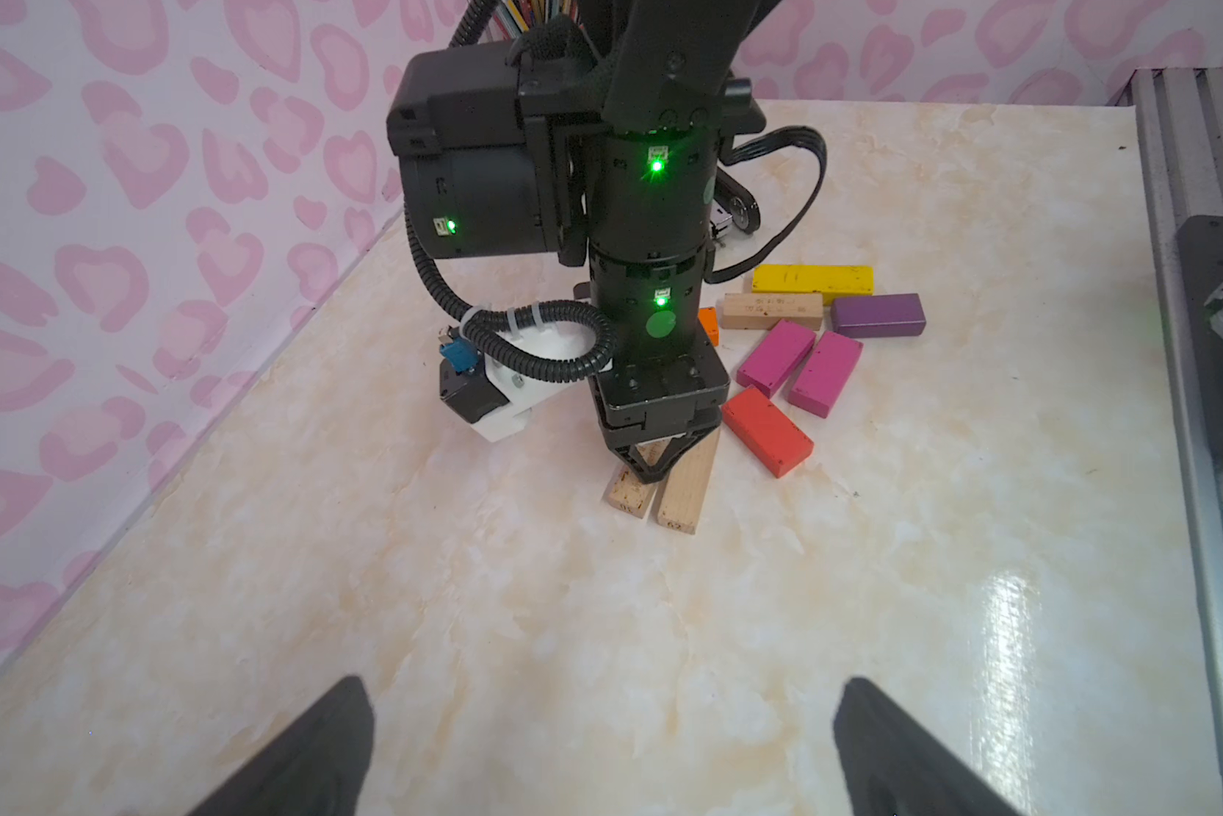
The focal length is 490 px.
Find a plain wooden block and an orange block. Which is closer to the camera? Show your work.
Plain wooden block: at (747, 309), depth ≈ 39.5 cm
Orange block: at (762, 426), depth ≈ 33.9 cm
Compare the depths: 33.9 < 39.5
Closer to the camera: orange block
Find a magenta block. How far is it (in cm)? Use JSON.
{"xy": [772, 364], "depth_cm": 36.2}
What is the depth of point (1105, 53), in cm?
47.2
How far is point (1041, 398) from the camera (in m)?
0.326
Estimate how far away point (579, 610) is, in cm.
31.3
